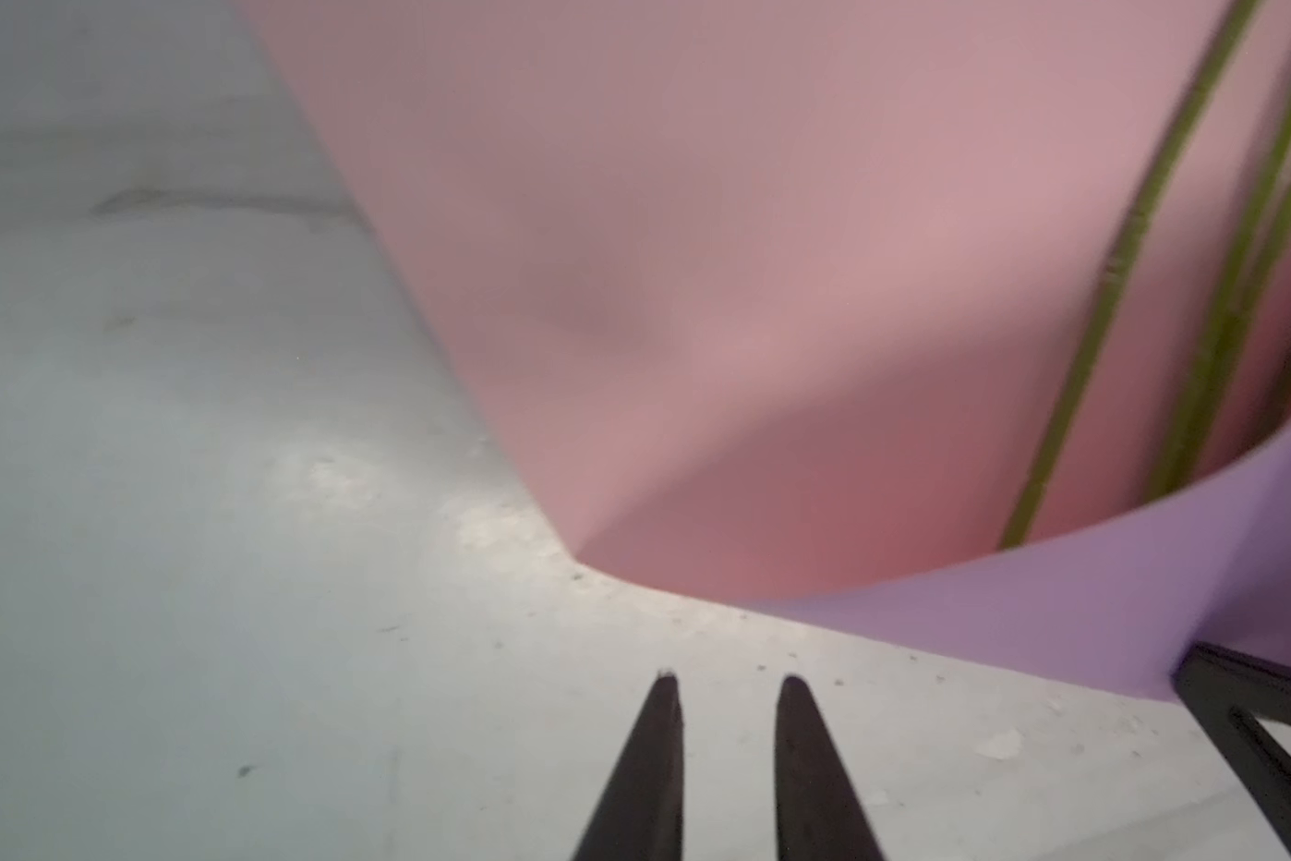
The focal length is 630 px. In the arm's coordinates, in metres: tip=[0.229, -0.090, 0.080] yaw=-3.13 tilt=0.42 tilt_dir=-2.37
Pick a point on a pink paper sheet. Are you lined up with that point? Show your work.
Pink paper sheet: pixel (736, 88)
Spot straight below the gripper: (653, 533)
Gap right in the image ≈ 0.020 m
Gap up in the image ≈ 0.098 m
Image right, in the arm's axes = (cos(yaw), sin(yaw)) = (cos(-3.13), sin(-3.13)) = (-1.000, -0.012)
Image up, in the arm's axes = (-sin(yaw), cos(yaw)) = (0.012, -1.000)
Move = gap right × image right + gap up × image up = 0.020 × (-1.000, -0.012) + 0.098 × (0.012, -1.000) = (-0.019, -0.098) m
Goal = tip + move = (0.229, -0.090) + (-0.019, -0.098) = (0.210, -0.188) m
Distance to move = √((-0.019)² + (-0.098)²) = 0.100 m
Lined up (within 0.02 m)? 0.100 ≥ 0.02, so no
